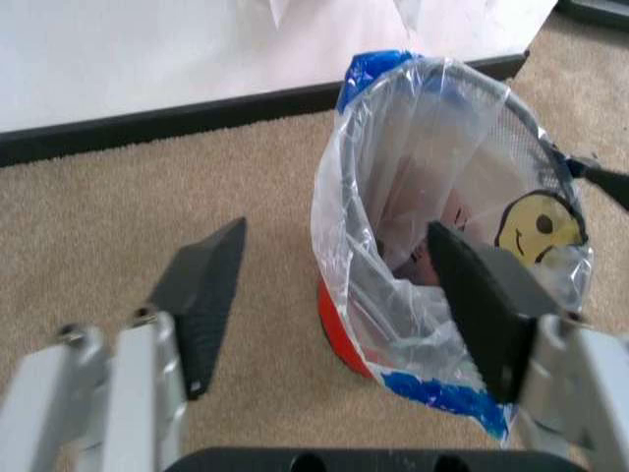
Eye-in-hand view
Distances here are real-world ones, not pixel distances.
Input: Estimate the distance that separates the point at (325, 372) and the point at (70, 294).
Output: approximately 38.0 centimetres
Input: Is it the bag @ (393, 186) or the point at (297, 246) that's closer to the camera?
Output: the bag @ (393, 186)
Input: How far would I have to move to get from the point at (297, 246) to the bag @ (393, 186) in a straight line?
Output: approximately 20.6 centimetres
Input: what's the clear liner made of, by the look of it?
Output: It looks like thin, see-through plastic.
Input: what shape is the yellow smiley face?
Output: round, like a disc
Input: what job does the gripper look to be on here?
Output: It seems to be handling the liner of a small trash bin, or dropping something into it.
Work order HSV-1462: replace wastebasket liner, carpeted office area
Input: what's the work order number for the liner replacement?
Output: HSV-1462
